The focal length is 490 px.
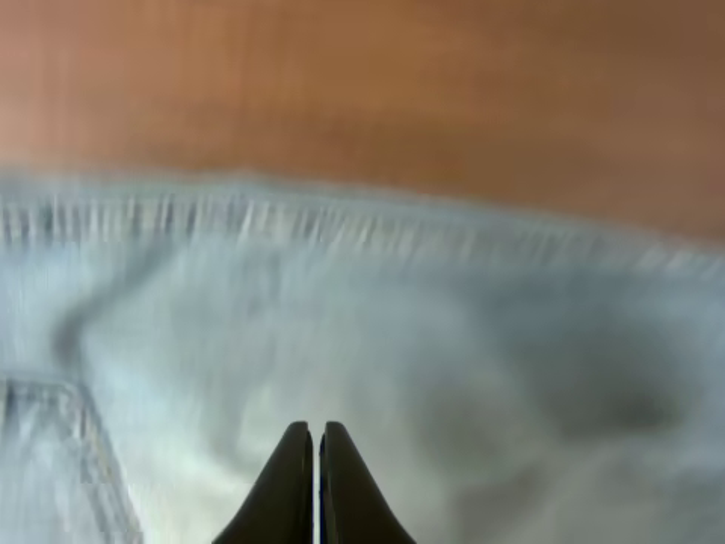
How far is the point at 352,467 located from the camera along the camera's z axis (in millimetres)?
73

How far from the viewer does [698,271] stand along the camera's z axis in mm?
223

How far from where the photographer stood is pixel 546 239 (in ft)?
0.689

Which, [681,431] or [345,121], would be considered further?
[681,431]

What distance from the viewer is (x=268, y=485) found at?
0.067 m

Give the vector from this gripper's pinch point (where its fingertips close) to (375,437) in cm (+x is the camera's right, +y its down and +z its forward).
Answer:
(1.4, 3.1, 10.0)

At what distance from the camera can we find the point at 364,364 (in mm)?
194

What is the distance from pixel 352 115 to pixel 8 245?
140 mm

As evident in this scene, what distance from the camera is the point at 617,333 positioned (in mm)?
215

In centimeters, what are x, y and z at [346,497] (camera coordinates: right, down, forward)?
(-0.2, 3.0, 6.5)

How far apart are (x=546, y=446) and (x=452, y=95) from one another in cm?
14.9

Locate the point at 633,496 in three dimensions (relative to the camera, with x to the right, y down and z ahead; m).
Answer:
(0.114, 0.095, 0.215)

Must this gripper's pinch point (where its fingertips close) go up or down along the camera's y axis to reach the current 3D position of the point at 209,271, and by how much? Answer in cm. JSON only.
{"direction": "up", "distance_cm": 3.4}

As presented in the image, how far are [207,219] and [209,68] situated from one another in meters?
0.059

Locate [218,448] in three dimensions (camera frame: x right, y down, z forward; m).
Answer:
(-0.055, 0.067, 0.182)

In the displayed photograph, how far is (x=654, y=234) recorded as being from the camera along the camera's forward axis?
0.220m

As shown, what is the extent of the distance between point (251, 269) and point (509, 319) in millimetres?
107

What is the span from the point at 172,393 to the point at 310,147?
0.109m

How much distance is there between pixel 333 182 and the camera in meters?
0.194

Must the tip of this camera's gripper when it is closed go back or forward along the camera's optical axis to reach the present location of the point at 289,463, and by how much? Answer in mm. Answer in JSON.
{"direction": "back", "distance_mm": 20}

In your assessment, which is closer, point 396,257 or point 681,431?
point 396,257

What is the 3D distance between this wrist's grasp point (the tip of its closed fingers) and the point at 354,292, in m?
0.103

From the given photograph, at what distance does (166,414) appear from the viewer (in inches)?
7.03

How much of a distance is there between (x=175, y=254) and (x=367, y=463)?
4.34 inches

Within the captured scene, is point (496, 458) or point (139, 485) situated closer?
point (139, 485)
